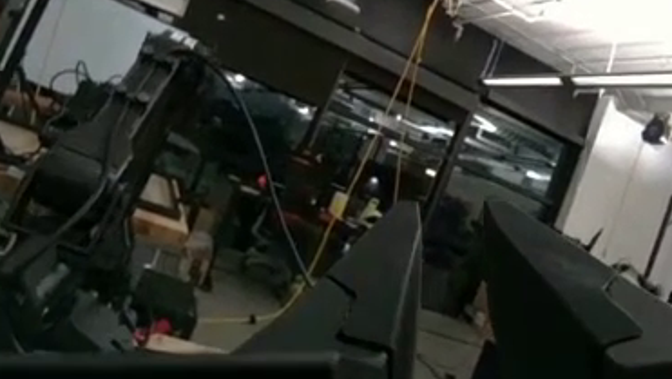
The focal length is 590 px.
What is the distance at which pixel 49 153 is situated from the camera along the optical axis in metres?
0.534

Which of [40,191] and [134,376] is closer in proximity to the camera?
[134,376]

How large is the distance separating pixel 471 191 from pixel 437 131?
0.597m

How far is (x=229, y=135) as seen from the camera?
4257mm

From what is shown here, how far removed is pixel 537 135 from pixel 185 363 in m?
5.358

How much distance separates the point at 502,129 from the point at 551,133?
0.459 metres

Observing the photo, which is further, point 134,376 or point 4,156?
point 4,156

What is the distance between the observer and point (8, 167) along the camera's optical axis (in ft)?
5.410

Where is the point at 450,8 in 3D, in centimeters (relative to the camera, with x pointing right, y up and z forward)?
(96.2, 152.1, 474.8)

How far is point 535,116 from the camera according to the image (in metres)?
4.974

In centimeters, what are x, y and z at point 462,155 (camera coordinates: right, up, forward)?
(110.0, 29.9, 497.1)

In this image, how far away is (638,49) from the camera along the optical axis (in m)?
3.803

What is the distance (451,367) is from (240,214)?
1.796m

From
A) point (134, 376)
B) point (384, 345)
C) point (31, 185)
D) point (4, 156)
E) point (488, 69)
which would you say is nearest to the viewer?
point (134, 376)

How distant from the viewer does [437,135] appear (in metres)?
4.940

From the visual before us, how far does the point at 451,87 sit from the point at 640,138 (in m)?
1.593

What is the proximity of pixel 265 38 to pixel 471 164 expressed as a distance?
6.589 feet

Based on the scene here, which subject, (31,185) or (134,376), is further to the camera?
(31,185)

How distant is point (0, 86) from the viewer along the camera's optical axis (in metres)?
2.286

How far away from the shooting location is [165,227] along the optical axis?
5.543ft

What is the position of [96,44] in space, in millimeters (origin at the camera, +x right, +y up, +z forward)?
(-1738, 1075, 4457)

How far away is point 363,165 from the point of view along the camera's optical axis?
485.9 centimetres

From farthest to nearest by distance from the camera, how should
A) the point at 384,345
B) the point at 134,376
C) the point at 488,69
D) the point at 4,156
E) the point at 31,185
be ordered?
the point at 488,69, the point at 4,156, the point at 31,185, the point at 384,345, the point at 134,376
